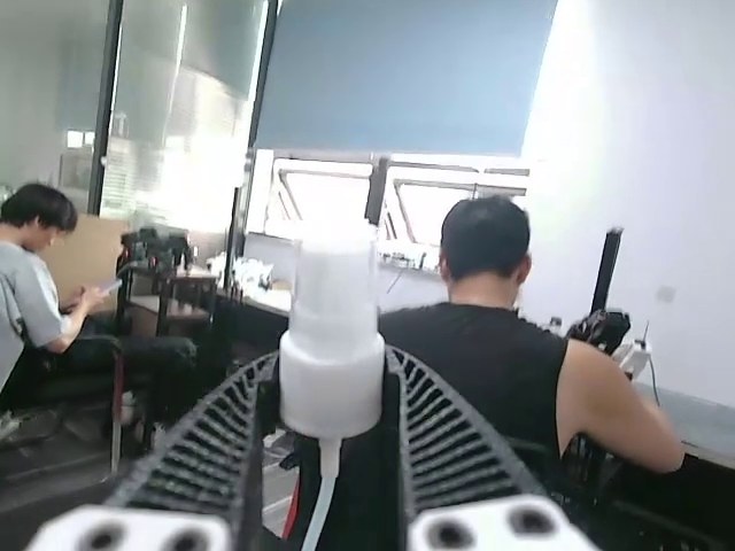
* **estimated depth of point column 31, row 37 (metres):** 2.4
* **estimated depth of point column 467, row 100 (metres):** 2.2
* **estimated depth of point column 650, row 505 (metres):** 1.3
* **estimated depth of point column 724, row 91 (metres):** 1.6
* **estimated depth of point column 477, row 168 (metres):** 2.3
